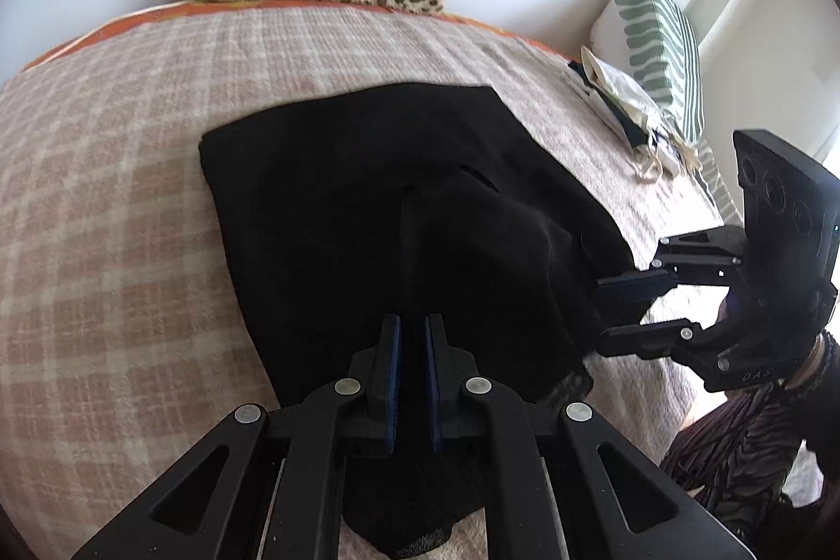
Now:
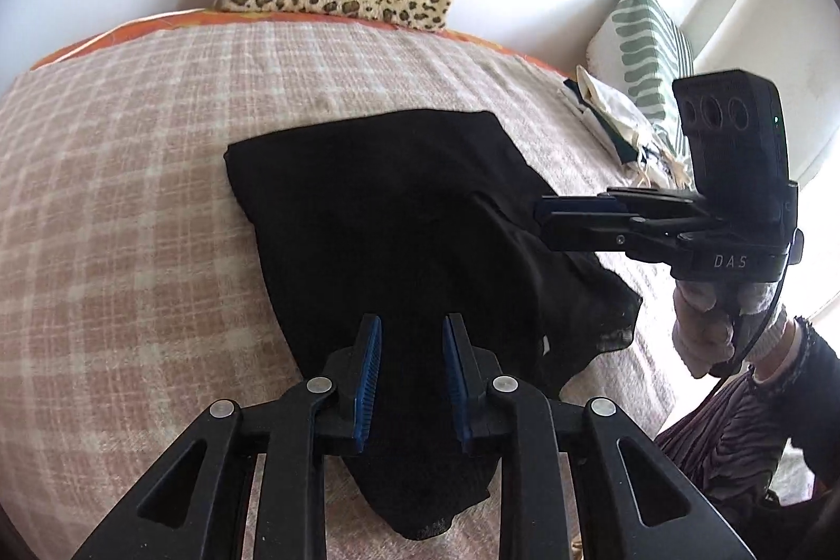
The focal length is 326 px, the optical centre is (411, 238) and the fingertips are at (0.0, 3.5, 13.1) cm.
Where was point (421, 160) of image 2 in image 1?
[409, 135]
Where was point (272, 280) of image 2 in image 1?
[240, 277]
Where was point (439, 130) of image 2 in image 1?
[432, 105]
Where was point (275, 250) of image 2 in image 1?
[245, 243]
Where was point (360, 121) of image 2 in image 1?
[346, 97]
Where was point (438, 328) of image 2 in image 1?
[421, 325]
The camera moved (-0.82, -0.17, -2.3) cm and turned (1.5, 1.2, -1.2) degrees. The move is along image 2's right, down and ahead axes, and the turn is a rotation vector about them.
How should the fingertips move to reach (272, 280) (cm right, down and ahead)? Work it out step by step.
Same point in image 1: (240, 277)
Lens distortion: too large to triangulate
Depth ≈ 14.8 cm
Right of the camera ≈ -6.8 cm
Down from the camera ≈ 2.0 cm
Offset = (right, down, depth) − fingertips = (-6.8, 2.0, 14.8) − (0.0, 3.5, 13.1) = (-6.8, -1.5, 1.7) cm
Would the fingertips close on that exact spot? no
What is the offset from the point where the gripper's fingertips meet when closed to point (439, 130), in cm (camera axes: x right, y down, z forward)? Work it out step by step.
Same point in image 1: (432, 105)
Lens distortion: too large to triangulate
Depth ≈ 23.2 cm
Right of the camera ≈ 2.1 cm
Down from the camera ≈ -8.1 cm
Offset = (right, down, depth) − fingertips = (2.1, -8.1, 23.2) − (0.0, 3.5, 13.1) = (2.1, -11.6, 10.1) cm
Would the fingertips close on that exact spot? no
